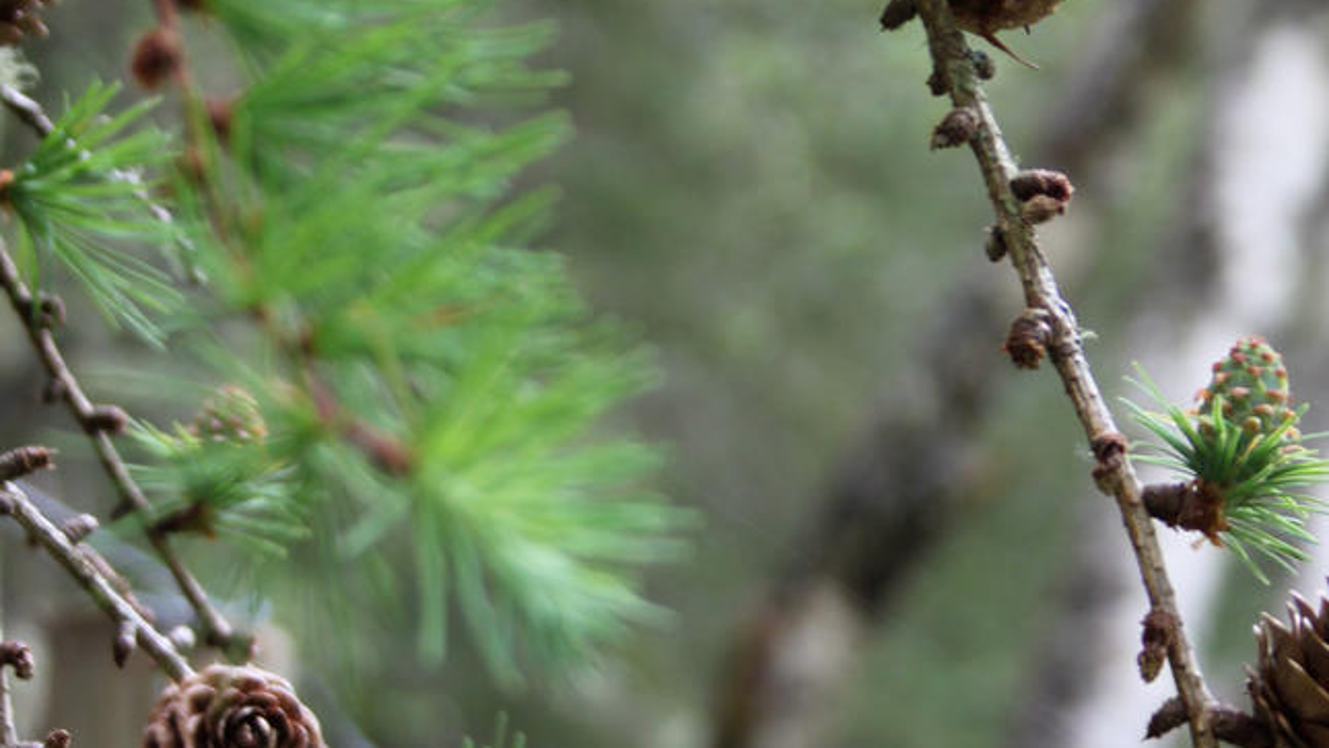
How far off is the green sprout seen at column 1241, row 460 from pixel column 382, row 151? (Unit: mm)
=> 127
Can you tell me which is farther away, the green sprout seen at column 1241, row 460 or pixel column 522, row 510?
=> green sprout seen at column 1241, row 460
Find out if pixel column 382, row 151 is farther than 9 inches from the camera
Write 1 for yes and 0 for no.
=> 1
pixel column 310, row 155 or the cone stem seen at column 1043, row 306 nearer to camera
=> pixel column 310, row 155
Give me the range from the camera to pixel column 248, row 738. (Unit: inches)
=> 14.1
